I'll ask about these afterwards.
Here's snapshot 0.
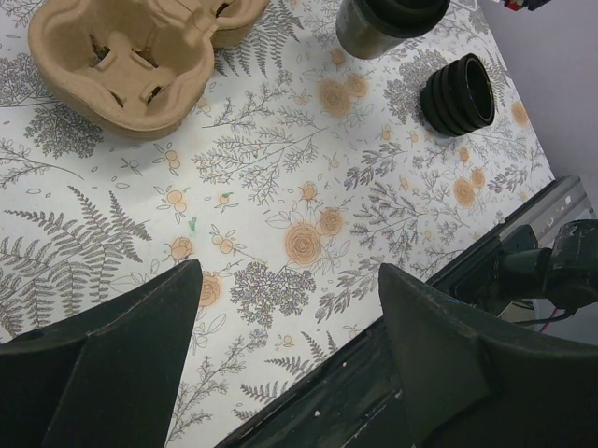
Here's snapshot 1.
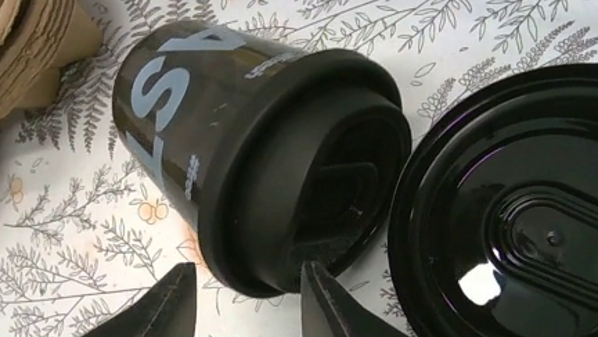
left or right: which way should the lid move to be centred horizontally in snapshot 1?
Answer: Left
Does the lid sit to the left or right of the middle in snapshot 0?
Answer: Right
